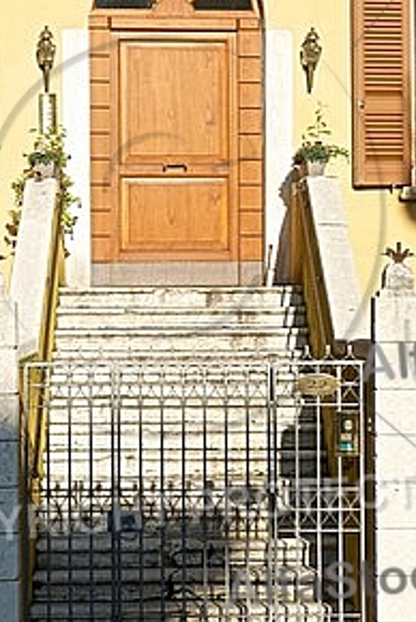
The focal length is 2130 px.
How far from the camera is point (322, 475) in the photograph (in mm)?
14134

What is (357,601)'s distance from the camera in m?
12.9

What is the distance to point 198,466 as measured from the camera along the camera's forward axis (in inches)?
558

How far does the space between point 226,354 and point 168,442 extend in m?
0.90

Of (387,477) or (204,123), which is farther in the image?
(204,123)

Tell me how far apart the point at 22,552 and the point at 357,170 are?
5.42 metres

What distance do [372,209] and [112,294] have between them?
2310 mm

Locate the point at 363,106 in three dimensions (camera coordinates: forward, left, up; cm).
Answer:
(1668, -122, 160)

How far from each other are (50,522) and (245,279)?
4019mm

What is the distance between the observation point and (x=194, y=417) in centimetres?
1460

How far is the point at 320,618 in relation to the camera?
506 inches

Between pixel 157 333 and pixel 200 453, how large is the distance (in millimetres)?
1276

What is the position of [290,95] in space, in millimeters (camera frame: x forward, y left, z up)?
(16735, -649, 1692)

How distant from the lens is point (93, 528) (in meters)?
13.4

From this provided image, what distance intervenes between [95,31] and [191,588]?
208 inches

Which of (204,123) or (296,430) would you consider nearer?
(296,430)

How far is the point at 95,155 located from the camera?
16696mm

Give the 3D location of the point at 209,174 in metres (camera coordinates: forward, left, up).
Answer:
(16.88, -0.01, 1.08)

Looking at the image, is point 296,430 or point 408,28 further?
point 408,28

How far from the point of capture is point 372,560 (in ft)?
41.0

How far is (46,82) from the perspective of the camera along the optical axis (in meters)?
16.5
